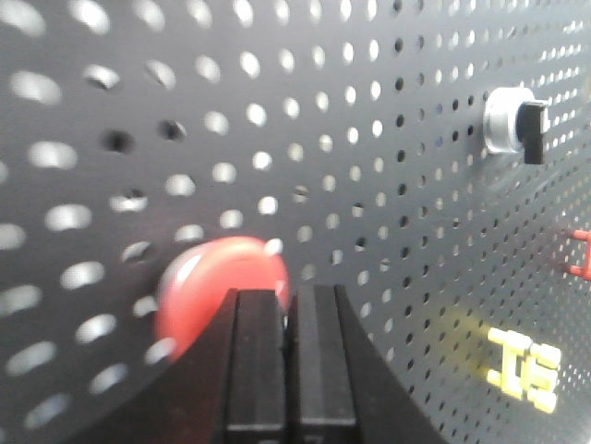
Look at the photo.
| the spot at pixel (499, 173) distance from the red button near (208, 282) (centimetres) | 21 |
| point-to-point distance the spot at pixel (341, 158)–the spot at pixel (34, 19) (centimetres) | 11 |
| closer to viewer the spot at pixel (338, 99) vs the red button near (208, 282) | red button near (208, 282) |
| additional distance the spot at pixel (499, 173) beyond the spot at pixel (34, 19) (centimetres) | 17 |
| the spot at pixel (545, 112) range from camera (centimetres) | 24 |
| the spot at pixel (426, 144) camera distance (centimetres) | 22 |
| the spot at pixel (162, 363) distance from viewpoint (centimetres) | 15 |
